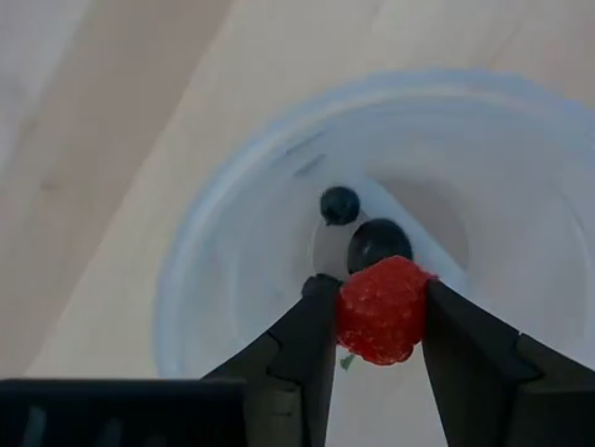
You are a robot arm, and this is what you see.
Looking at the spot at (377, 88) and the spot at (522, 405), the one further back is the spot at (377, 88).
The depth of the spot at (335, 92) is 16.5 cm.
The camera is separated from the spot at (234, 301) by 18.1 cm.
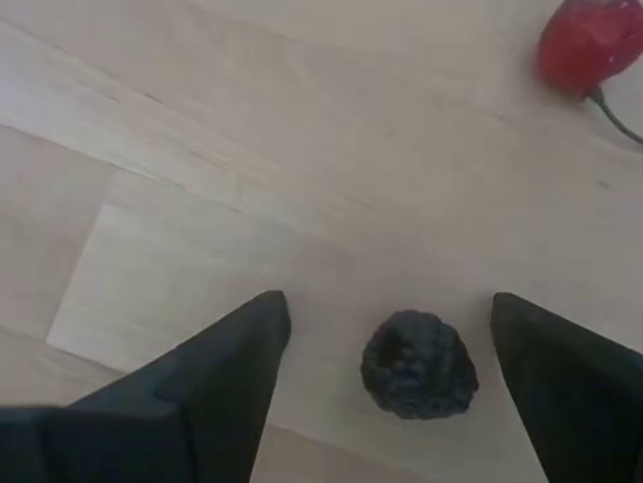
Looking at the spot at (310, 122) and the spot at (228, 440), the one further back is the spot at (310, 122).
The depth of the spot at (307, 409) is 10.4 cm.
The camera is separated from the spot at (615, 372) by 6.2 cm.
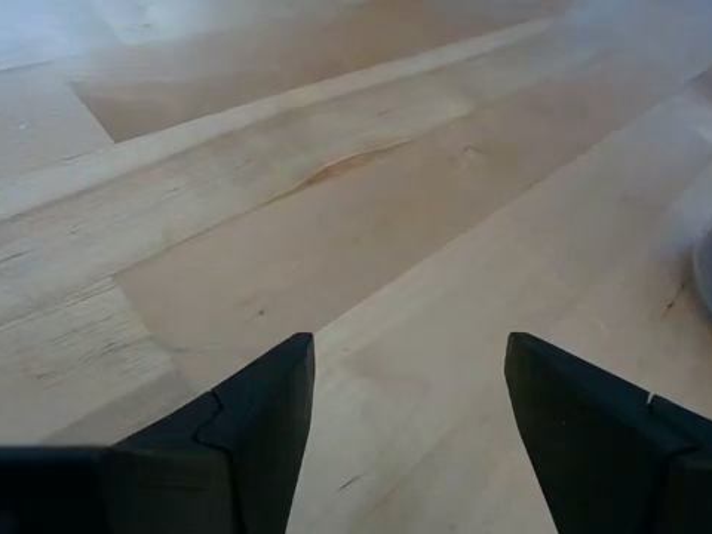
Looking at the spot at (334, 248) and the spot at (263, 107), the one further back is the spot at (263, 107).
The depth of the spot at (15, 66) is 17.3 cm.
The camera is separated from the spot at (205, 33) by 21.8 cm.
